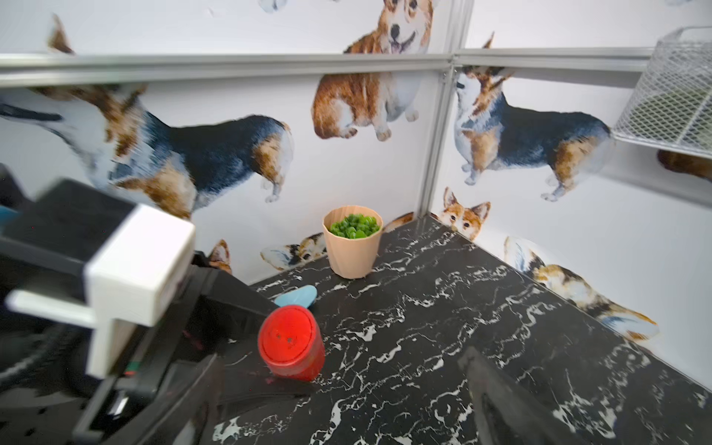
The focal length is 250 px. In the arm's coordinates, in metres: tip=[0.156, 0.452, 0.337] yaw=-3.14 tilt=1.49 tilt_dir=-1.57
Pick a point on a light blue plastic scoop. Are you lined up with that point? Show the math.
Light blue plastic scoop: pixel (300, 297)
Going straight down, the gripper lands: below the picture
Offset right in the picture ≈ -0.099 m
Offset up in the picture ≈ 0.312 m
Picture right, in the arm's axes = (cos(yaw), sin(yaw)) = (cos(-3.14), sin(-3.14)) = (-1.000, -0.002)
Picture up, in the arm's axes = (-sin(yaw), cos(yaw)) = (0.002, -1.000)
Move = offset right × picture right + offset up × picture up = -0.099 × (-1.000, -0.002) + 0.312 × (0.002, -1.000) = (0.100, -0.312) m
Goal = tip + move = (0.156, 0.452) + (0.100, -0.312) = (0.256, 0.140) m
Distance to move = √(0.100² + (-0.312)²) = 0.328 m
Lined up (within 0.02 m)? 0.328 ≥ 0.02, so no
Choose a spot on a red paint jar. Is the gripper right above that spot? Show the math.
Red paint jar: pixel (290, 342)
Going straight down, the gripper lands: below the picture
Offset right in the picture ≈ -0.031 m
Offset up in the picture ≈ 0.029 m
Picture right, in the arm's axes = (cos(yaw), sin(yaw)) = (cos(-3.14), sin(-3.14)) = (-1.000, -0.002)
Picture up, in the arm's axes = (-sin(yaw), cos(yaw)) = (0.002, -1.000)
Move = offset right × picture right + offset up × picture up = -0.031 × (-1.000, -0.002) + 0.029 × (0.002, -1.000) = (0.031, -0.029) m
Goal = tip + move = (0.156, 0.452) + (0.031, -0.029) = (0.187, 0.423) m
Distance to move = √(0.031² + (-0.029)²) = 0.042 m
Lined up (within 0.02 m)? 0.042 ≥ 0.02, so no
